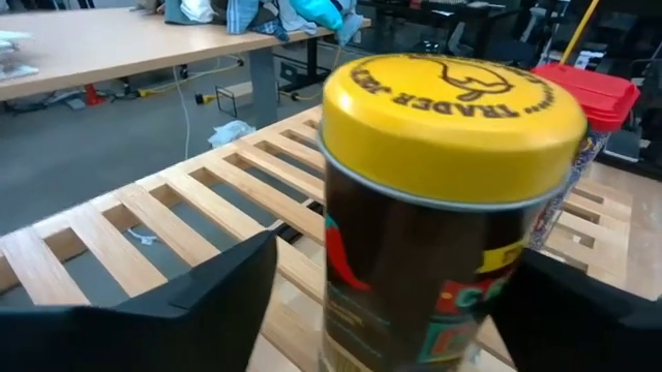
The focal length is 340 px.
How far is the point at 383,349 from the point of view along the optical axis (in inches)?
3.28

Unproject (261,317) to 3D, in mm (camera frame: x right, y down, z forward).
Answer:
(-20, 36, 93)

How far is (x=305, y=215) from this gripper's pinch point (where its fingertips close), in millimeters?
91

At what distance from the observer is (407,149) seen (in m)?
0.052

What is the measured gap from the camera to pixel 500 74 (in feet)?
0.223

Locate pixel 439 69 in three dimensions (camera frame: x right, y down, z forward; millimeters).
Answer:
(22, -24, 68)

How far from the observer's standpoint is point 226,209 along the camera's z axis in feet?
0.638

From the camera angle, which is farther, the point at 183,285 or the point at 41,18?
the point at 41,18

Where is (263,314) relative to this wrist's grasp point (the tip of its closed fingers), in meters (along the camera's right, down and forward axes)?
(-0.030, 0.016, -0.016)

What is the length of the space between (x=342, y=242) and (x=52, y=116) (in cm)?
273.6

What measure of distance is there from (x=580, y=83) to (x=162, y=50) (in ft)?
3.036

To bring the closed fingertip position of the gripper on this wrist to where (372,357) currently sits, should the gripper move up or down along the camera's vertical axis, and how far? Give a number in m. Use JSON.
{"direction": "down", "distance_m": 0.024}

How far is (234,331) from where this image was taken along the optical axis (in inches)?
2.96

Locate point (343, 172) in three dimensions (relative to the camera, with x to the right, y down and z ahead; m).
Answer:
(0.002, -0.003, 0.062)

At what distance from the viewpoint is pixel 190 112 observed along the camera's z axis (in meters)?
2.235

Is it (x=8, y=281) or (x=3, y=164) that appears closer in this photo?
(x=8, y=281)

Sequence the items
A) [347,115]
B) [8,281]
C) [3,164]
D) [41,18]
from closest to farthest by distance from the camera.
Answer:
1. [347,115]
2. [8,281]
3. [41,18]
4. [3,164]

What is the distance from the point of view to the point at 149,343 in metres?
0.047

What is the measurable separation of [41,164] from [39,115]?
2.245 ft

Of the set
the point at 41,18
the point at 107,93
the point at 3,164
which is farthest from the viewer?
the point at 107,93

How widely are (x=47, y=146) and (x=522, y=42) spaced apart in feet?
9.804

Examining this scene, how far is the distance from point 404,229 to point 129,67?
882 millimetres

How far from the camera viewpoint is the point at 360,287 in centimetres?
7.6

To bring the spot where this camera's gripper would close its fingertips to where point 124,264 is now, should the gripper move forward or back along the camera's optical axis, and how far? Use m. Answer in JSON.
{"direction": "forward", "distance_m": 0.048}

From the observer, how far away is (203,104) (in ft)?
7.668

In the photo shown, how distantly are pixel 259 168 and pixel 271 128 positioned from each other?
0.191 ft

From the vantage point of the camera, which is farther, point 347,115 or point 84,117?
point 84,117
